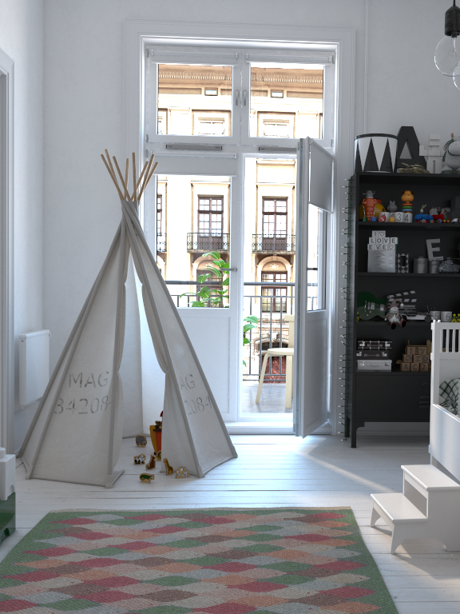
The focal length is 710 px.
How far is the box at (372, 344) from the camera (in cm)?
450.0
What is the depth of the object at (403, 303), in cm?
458.0
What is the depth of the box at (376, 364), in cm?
450.3
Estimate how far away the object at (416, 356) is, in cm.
456.6
